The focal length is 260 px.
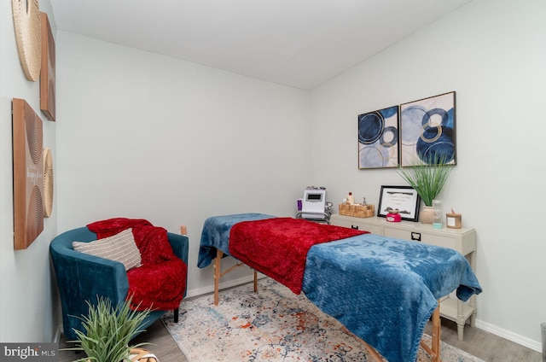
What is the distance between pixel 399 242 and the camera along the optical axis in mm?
1631

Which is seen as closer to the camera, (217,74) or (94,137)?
(94,137)

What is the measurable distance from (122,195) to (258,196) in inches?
59.5

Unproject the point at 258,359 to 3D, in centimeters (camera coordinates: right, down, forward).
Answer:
(-10, 122, 180)

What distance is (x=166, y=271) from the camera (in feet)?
6.70

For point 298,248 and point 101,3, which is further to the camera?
point 101,3

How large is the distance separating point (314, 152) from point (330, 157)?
1.09 ft

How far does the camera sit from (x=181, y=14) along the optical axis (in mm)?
2133

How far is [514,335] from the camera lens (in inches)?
76.3

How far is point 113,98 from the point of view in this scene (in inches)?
97.2

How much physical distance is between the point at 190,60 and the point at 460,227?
3053 mm

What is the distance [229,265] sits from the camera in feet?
10.3

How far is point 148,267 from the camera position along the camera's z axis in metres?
2.13

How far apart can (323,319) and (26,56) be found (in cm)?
257

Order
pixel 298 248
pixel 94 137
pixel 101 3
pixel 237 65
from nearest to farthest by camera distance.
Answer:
pixel 298 248
pixel 101 3
pixel 94 137
pixel 237 65

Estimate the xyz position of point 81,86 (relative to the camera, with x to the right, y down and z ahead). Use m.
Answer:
(-1.69, -0.83, 2.32)

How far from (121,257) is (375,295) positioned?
6.20ft

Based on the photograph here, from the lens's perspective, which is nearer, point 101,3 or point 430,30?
point 101,3

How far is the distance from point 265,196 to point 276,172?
37cm

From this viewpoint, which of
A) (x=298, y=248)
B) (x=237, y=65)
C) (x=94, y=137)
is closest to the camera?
(x=298, y=248)

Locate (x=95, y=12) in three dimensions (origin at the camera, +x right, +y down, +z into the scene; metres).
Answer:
(-1.40, -1.33, 2.06)

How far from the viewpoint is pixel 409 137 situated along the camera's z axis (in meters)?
2.55

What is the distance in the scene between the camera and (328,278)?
142 cm
